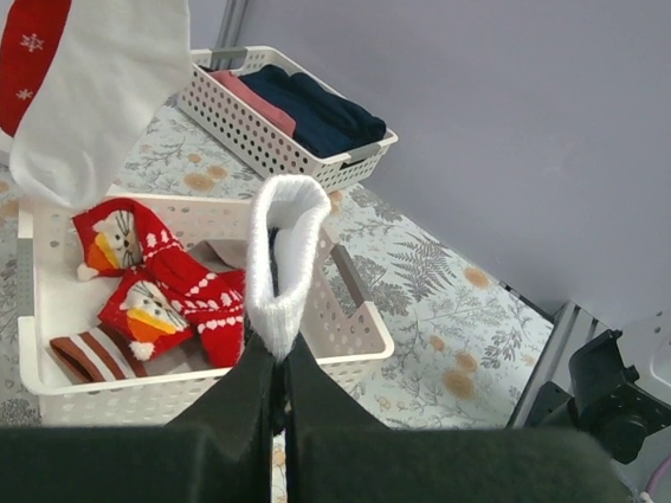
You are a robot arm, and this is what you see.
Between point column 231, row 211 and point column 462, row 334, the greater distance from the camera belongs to point column 462, row 334.
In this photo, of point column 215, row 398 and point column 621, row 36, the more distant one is point column 621, row 36.
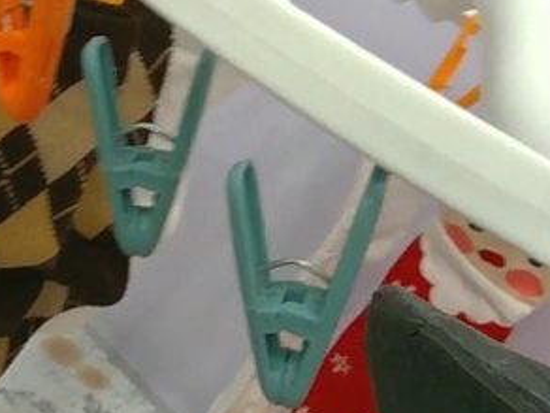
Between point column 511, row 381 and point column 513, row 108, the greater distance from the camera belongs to point column 513, row 108.
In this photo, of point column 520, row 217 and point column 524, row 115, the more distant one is point column 524, row 115.
